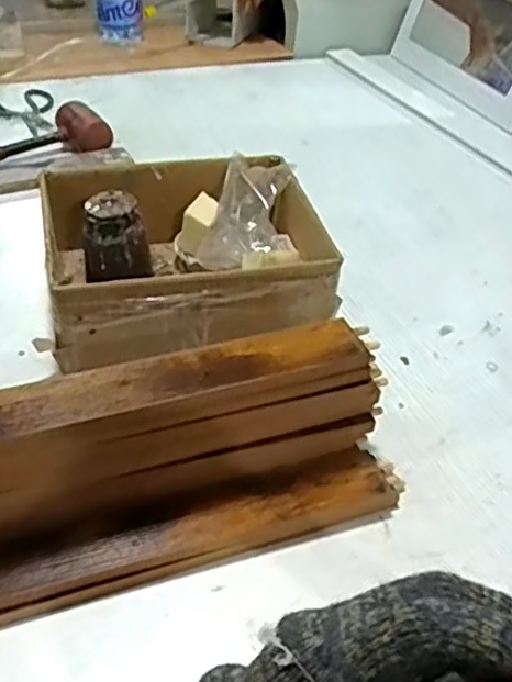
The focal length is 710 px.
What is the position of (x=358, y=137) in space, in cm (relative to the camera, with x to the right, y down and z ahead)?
(18.4, -36.4, 127.3)

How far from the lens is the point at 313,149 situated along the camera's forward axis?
1.240 meters

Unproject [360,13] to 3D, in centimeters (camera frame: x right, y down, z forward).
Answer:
(23.8, -74.3, 160.6)

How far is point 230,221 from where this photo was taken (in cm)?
88.1

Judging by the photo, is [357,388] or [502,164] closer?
[357,388]

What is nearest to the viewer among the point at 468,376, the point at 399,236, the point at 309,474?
the point at 309,474

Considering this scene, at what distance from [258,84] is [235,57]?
194 mm

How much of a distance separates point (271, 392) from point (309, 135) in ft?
2.573

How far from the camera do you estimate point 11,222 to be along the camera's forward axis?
101.9 cm

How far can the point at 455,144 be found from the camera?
4.287ft

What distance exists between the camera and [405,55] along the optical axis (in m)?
1.593

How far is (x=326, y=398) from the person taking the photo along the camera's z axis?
62.7 centimetres

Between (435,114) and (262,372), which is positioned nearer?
(262,372)

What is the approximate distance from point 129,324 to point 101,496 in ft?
0.677

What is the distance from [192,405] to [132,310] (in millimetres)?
194

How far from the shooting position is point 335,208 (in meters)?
1.093

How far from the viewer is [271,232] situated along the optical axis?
89.8cm

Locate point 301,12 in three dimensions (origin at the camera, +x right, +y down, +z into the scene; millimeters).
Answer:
(102, -733, 1574)

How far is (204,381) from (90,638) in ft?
0.730

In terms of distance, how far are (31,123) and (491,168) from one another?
0.809m

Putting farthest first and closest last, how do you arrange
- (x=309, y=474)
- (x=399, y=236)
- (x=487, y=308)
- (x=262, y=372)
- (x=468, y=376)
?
1. (x=399, y=236)
2. (x=487, y=308)
3. (x=468, y=376)
4. (x=309, y=474)
5. (x=262, y=372)

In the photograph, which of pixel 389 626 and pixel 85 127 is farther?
pixel 85 127

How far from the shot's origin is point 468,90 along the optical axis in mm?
1442
